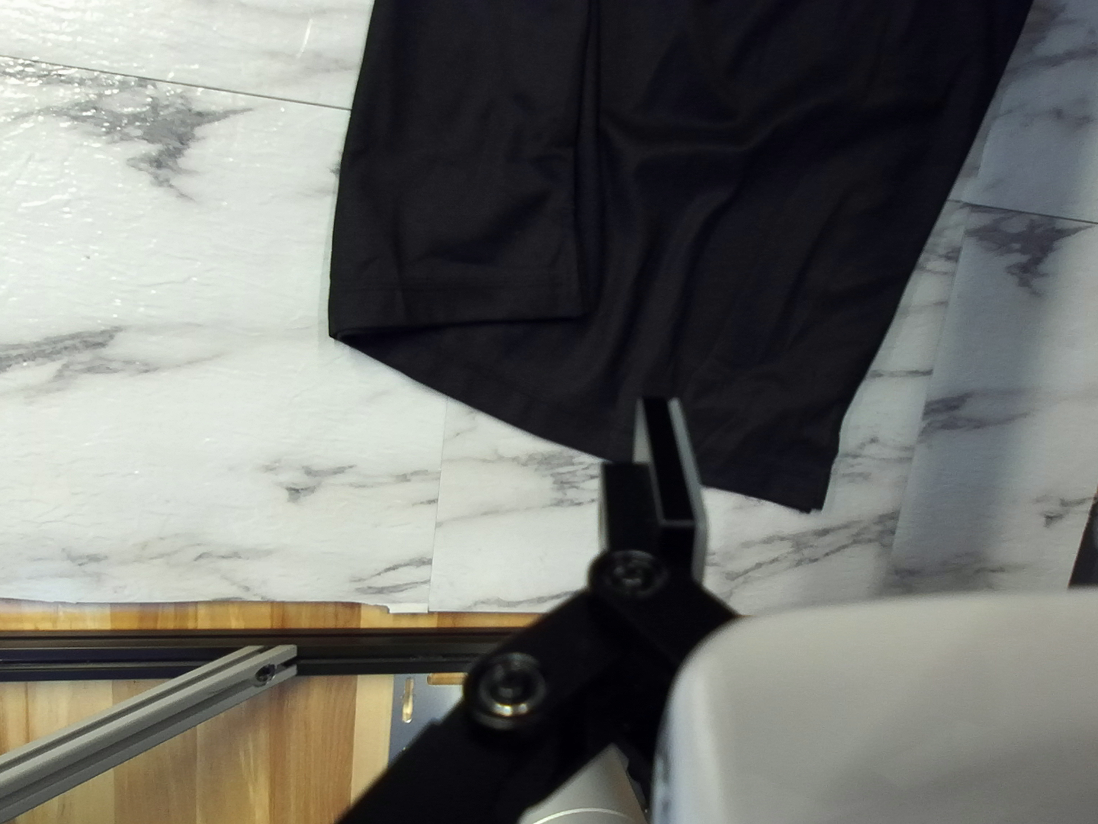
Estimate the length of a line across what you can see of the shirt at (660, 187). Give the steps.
True size: about 33.6 cm
Edge pixels: (351, 106), (918, 256)
Apparent size = sqrt((918 - 351)^2 + (256 - 106)^2) = 587 px
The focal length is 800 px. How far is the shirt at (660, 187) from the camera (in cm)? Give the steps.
Distance = focal length * true size / apparent size = 800 * 33.6 / 587 = 45.8 cm
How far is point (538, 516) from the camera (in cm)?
48.2
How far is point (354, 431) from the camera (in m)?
0.445
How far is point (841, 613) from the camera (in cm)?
7.9
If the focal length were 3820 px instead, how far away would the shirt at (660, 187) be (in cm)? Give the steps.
Distance = focal length * true size / apparent size = 3820 * 33.6 / 587 = 218.7 cm
